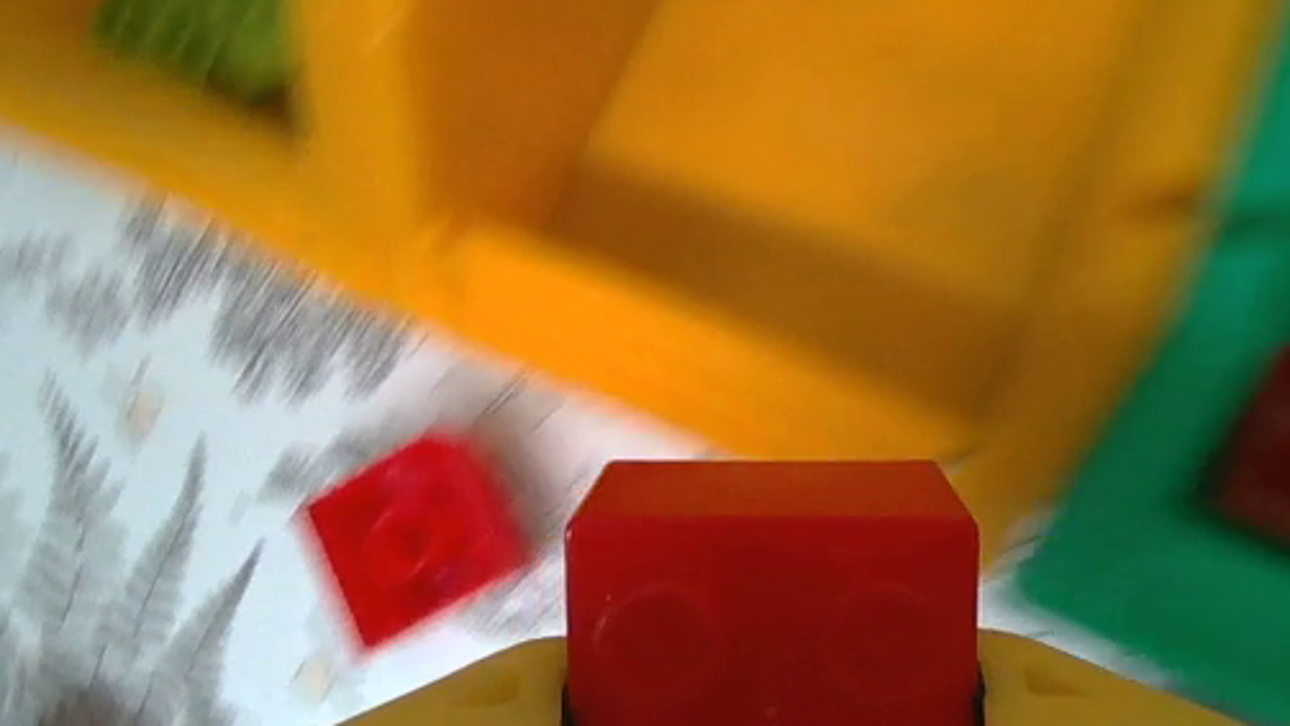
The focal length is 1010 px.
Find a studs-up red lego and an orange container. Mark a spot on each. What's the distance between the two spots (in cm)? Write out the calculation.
Studs-up red lego: at (419, 534), depth ≈ 18.9 cm
Orange container: at (783, 52), depth ≈ 21.6 cm
Offset in the image plane ≈ 12.0 cm
Depth offset = 21.6 - 18.9 = 2.7 cm
Total distance = √(offset in the image plane² + depth offset²) = √(12.0² + 2.7²) = 12.3 cm
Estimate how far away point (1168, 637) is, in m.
0.155
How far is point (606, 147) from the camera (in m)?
0.217
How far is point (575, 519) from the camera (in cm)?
7.7
